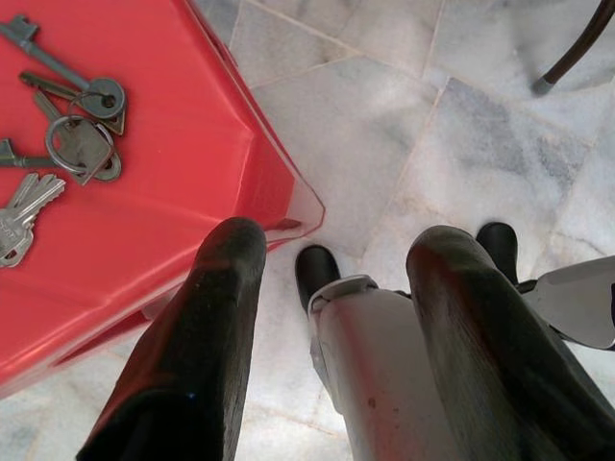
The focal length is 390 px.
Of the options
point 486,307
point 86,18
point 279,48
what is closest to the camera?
point 486,307

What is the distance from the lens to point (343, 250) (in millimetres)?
637

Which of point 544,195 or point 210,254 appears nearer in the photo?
point 210,254

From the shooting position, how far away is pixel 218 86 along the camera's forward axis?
0.635 ft

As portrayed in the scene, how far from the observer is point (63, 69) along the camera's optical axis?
0.187 metres

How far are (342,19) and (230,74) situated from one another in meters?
0.499

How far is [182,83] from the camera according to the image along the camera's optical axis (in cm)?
19.1

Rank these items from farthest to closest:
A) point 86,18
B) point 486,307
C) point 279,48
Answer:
point 279,48 → point 86,18 → point 486,307

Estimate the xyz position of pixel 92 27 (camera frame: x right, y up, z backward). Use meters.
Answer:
(-0.107, 0.099, -0.188)

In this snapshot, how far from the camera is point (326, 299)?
30.2 centimetres

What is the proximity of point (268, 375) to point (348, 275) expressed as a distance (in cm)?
20.7

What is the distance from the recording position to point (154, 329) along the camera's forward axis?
6.8 cm

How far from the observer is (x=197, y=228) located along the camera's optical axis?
19.3cm

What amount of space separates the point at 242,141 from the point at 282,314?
47.3cm

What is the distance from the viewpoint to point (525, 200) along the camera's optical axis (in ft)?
2.112

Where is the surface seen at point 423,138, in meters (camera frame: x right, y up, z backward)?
(0.179, 0.148, -0.633)

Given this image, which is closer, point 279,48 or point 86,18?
point 86,18

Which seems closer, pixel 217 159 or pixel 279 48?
pixel 217 159

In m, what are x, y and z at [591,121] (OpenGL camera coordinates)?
(0.459, 0.180, -0.642)

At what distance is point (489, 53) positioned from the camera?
630mm

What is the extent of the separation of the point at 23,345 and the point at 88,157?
102 millimetres

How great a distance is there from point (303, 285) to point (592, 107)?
0.557 m
